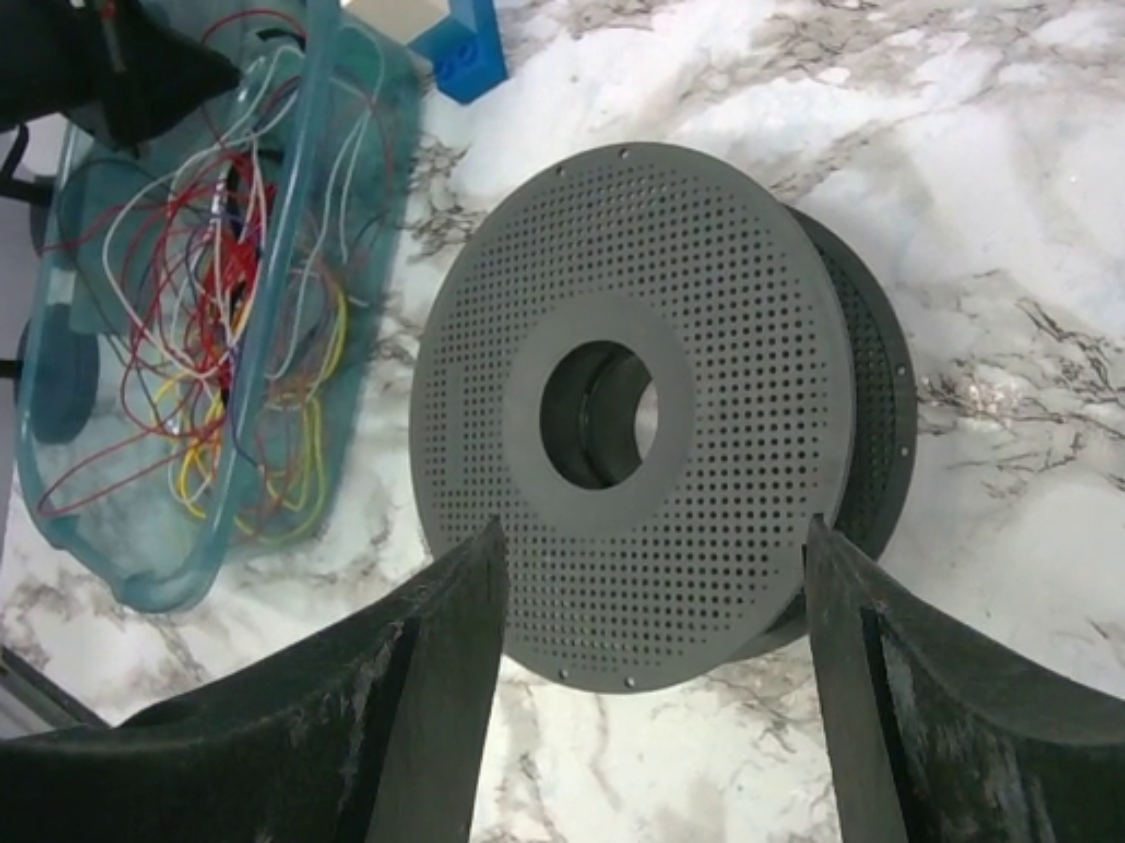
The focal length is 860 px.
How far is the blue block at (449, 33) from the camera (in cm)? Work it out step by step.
True size ≈ 4.4 cm
Opposite edges: (410, 41), (496, 24)
Size in the image = √((496 - 410)² + (41 - 24)²) = 88 px
Depth = focal length × true size / size in the image = 860 × 4.4 / 88 = 43.0 cm
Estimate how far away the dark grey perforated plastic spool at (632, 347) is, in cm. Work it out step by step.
True size ≈ 19.5 cm
Opposite edges: (632, 145), (632, 689)
Size in the image = 689 - 145 = 544 px
Depth = focal length × true size / size in the image = 860 × 19.5 / 544 = 30.8 cm
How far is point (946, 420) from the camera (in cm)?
31.1
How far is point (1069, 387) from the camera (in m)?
0.290
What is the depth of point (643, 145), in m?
0.310
